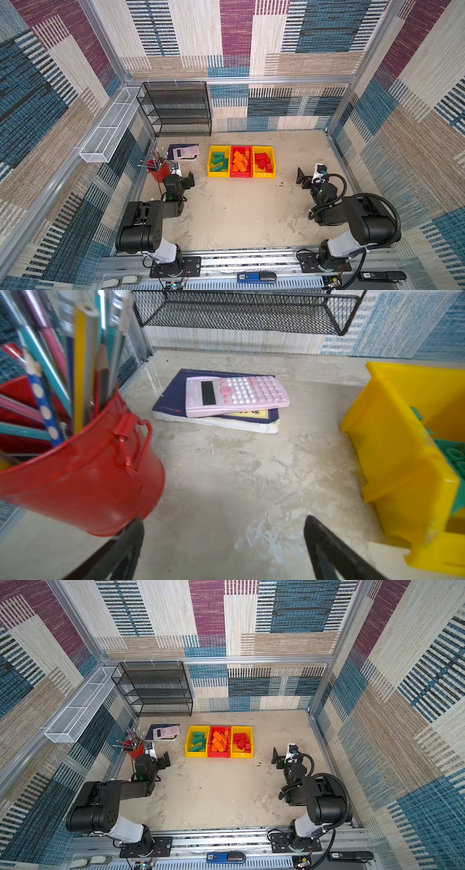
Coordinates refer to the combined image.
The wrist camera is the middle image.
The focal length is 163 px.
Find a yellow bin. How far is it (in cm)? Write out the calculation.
Location: (392, 445)
Edge pixels: (402, 364), (402, 546)
Span in the image = 546 - 364 = 182 px
Real span ≈ 17.1 cm
Distance = focal length × real span / span in the image = 163 × 17.1 / 182 = 15.3 cm
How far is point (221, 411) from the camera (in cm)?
22.3
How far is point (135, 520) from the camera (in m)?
0.085
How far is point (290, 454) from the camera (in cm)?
20.6
